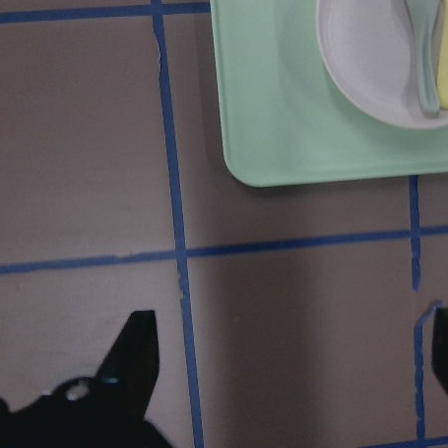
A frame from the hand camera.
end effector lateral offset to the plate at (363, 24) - 79 mm to the right
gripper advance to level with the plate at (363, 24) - 317 mm
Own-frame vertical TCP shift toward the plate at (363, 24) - Up
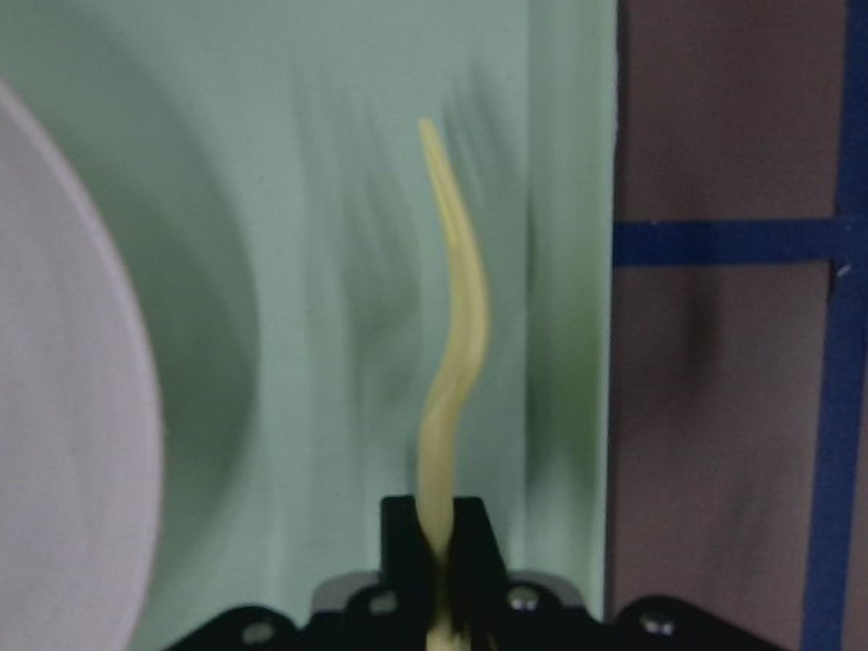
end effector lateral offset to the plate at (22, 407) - 90 mm to the left
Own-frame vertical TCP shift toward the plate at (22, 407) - Up
